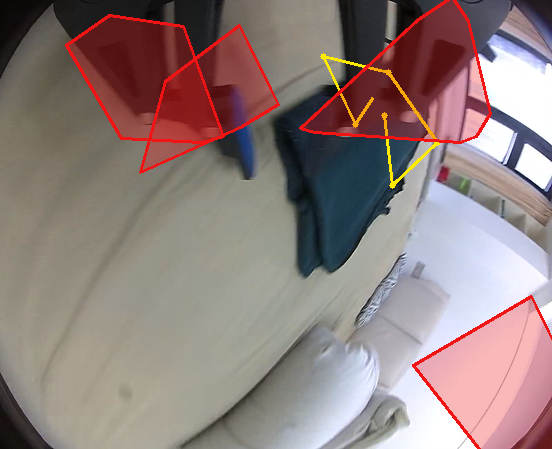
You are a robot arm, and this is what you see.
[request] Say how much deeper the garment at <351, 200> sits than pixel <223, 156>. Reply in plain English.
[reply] It's 4.6 in farther away.
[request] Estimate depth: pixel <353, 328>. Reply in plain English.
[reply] Pixel <353, 328> sits about 48.1 in away.
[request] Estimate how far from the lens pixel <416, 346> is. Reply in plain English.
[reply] About 45.8 in from the camera.
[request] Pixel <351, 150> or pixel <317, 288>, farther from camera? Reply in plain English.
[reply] Pixel <317, 288> lies farther out.
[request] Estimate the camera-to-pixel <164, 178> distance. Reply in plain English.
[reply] Looks like 3.4 in.
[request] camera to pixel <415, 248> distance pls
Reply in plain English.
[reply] It's 68.9 in away.
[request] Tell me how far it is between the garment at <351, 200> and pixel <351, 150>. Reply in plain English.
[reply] About 2.4 in.
